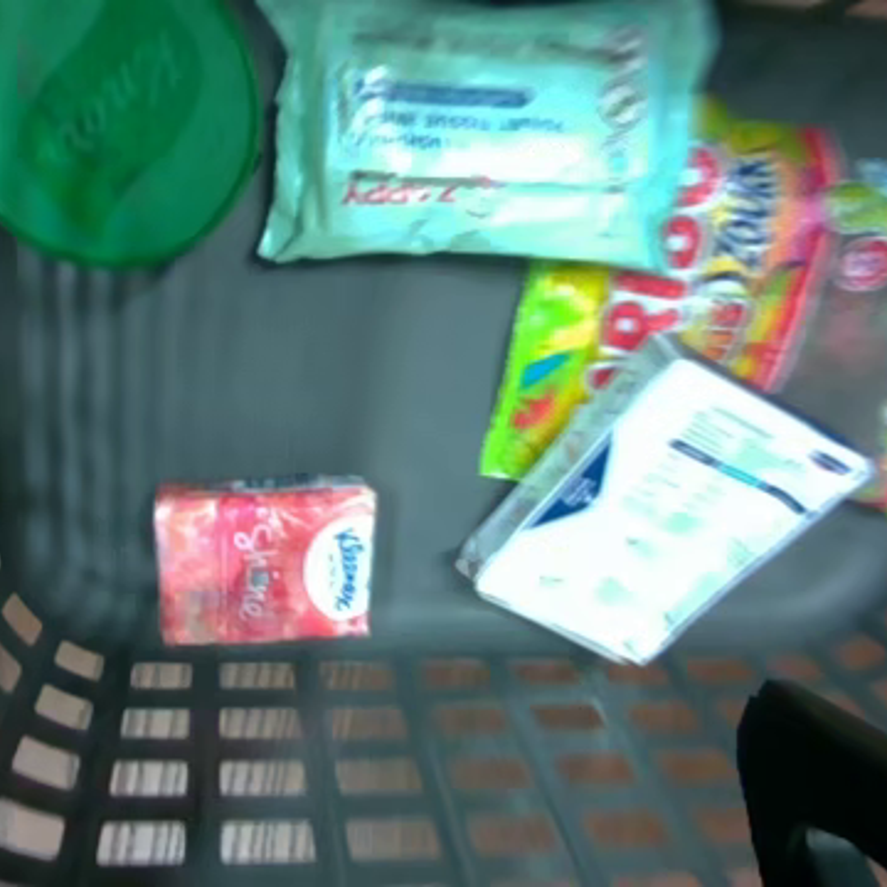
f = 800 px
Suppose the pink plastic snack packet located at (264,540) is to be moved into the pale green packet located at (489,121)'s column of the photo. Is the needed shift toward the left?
no
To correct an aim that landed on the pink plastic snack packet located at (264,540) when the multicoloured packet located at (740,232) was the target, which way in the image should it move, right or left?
right
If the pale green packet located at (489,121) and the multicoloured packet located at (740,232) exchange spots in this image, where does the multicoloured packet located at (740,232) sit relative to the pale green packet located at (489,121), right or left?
left
